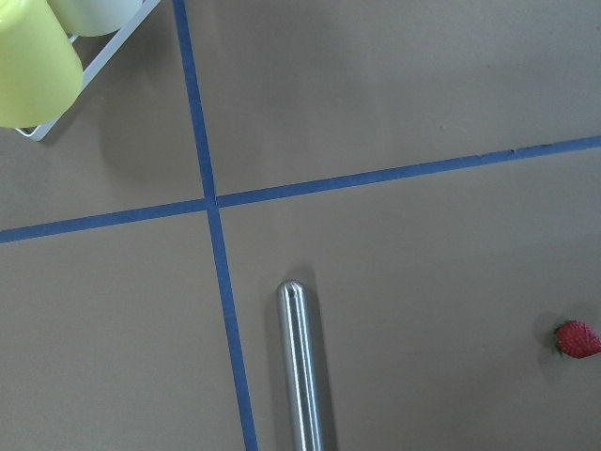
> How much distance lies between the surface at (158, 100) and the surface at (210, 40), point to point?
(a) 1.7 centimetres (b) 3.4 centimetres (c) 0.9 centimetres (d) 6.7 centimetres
d
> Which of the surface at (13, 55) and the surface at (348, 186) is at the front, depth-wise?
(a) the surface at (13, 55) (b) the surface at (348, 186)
a
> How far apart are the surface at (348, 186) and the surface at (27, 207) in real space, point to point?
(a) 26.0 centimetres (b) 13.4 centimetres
a
